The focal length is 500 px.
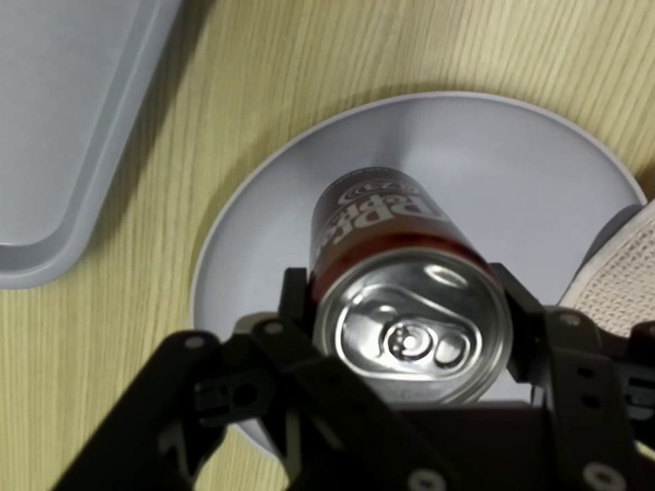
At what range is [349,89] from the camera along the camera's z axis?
24.9 cm

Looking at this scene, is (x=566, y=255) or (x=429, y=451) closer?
(x=429, y=451)

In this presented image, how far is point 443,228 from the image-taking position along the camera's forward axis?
0.149m

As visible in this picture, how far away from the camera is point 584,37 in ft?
0.803

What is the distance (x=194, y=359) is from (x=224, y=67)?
0.177m

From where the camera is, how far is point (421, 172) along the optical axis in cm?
26.5

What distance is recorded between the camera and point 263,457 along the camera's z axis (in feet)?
1.150

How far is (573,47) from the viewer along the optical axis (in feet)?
0.808

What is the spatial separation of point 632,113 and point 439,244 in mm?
188

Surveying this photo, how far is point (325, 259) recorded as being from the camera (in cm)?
14.9

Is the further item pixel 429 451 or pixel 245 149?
pixel 245 149

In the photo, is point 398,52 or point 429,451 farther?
point 398,52

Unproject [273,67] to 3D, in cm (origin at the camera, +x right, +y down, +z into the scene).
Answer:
(-2.7, -8.8, 24.3)

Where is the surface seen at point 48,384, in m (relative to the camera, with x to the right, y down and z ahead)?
(-0.183, 0.091, 0.318)

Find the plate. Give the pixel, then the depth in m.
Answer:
(515, 157), 0.262 m

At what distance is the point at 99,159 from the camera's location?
9.49 inches

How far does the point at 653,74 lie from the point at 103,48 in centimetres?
26.9

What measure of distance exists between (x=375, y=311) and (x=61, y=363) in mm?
259
